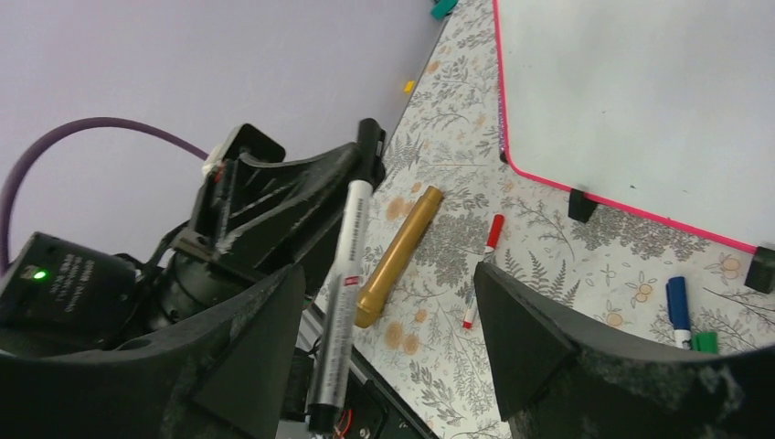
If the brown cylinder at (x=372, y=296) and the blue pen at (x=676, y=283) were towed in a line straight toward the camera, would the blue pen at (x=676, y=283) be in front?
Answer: yes
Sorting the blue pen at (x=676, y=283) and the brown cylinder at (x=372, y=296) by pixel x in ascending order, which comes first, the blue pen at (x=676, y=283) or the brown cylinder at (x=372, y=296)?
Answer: the brown cylinder
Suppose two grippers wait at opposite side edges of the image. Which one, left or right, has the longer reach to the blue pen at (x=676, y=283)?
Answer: left
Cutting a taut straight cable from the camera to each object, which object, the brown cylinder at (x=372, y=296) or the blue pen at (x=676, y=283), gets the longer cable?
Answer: the brown cylinder
